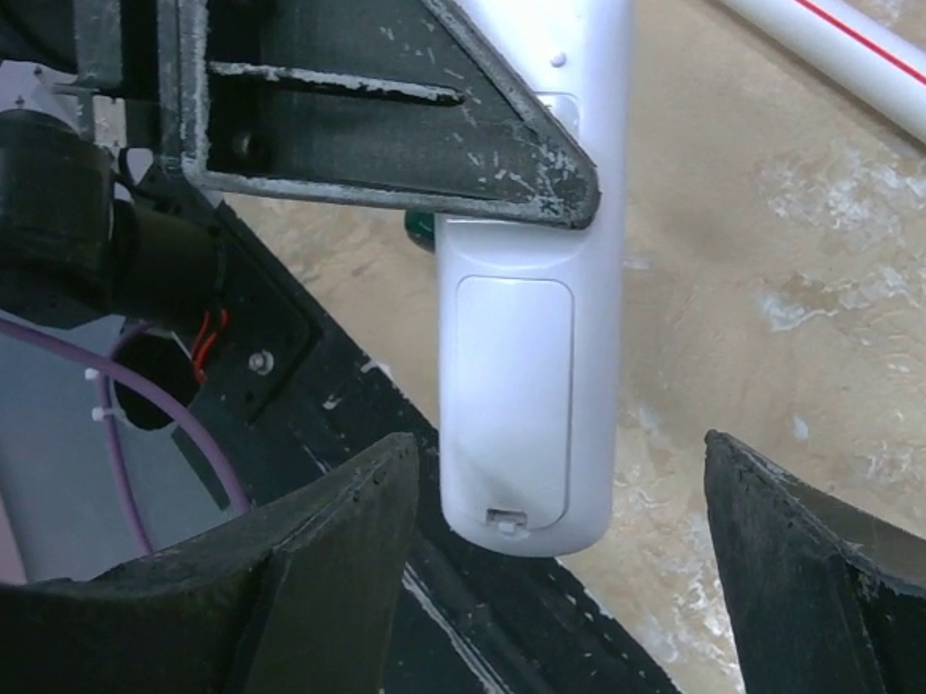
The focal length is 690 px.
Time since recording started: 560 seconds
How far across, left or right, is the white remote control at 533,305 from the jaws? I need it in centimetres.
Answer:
0.5 centimeters to the left
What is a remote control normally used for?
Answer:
It is used to operate a device from a distance.
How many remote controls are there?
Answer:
There is one remote control.
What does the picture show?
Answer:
A white remote control, seen from the back, is held by a dark gripper above a worn beige surface, with black robot parts and purple cables at the left.
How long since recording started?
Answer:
560 seconds
